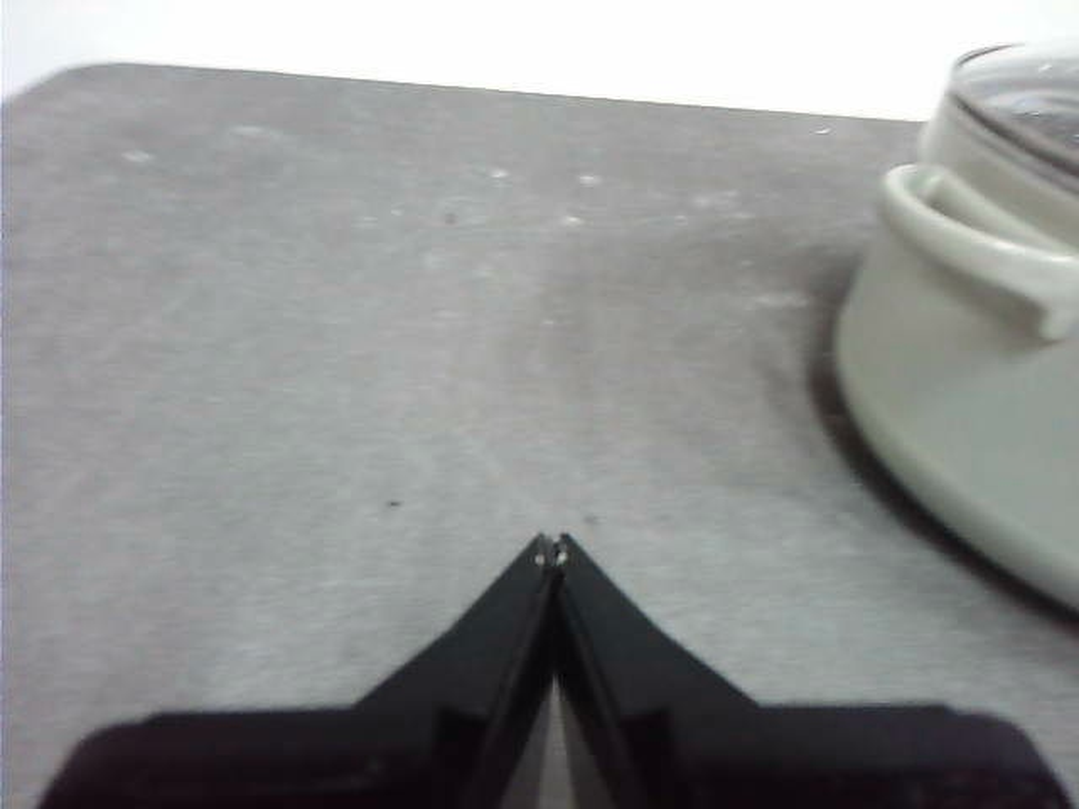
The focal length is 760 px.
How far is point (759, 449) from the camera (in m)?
0.32
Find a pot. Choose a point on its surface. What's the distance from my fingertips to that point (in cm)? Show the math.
Where the fingertips would meet: pixel (551, 560), depth ≈ 13.3 cm
Pot: pixel (970, 388), depth ≈ 24.3 cm
Forward = object depth − fingertip depth = 24.3 − 13.3 = 11.0 cm
Right of the fingertips ≈ 13.2 cm
Down from the fingertips ≈ -3.2 cm
Straight-line distance = √(forward² + right² + down²) = √(11.0² + 13.2² + (-3.2)²) = 17.5 cm
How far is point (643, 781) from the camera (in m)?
0.07
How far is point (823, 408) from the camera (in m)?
0.35
